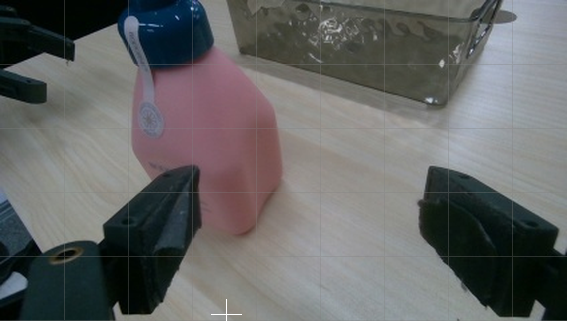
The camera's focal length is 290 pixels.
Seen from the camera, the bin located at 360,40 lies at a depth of 10.2 in.
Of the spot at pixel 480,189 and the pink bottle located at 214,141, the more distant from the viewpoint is the pink bottle located at 214,141.
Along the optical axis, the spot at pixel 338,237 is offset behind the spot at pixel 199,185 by 1.3 in.
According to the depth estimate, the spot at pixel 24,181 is 9.9 in from the camera.
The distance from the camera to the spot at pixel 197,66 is 5.1 in.
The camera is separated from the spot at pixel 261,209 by 8.0 in.
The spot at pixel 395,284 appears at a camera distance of 6.3 in.
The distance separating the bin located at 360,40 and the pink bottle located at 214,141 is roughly 7.3 in.
